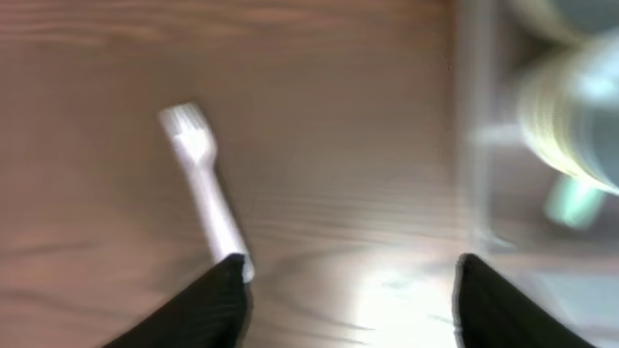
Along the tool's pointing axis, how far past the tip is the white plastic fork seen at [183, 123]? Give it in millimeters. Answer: Something like 236 mm.
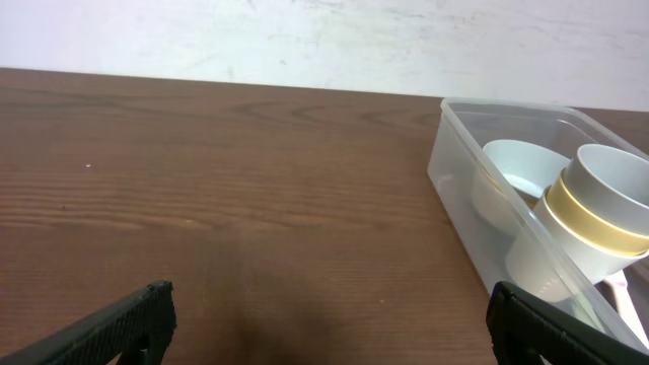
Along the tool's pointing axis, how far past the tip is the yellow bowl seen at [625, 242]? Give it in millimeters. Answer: Something like 110 mm.
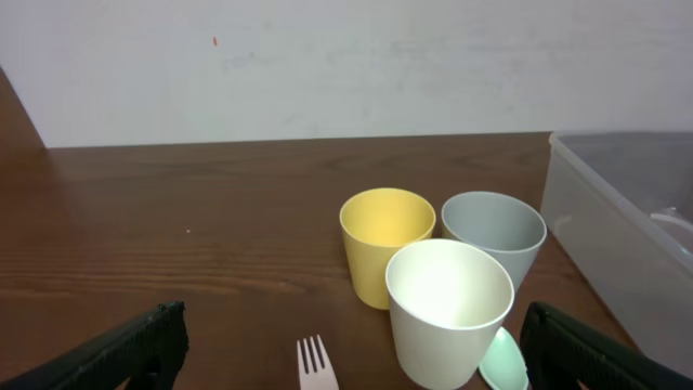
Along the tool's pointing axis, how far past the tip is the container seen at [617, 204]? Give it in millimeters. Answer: Something like 155 mm.
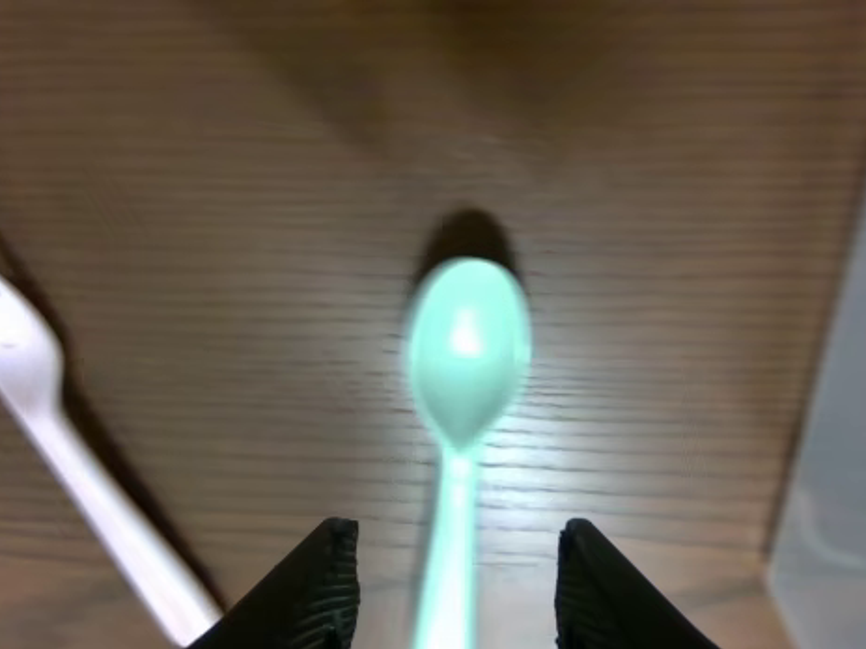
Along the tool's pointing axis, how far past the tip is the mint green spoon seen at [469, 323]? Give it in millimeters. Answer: Something like 72 mm.
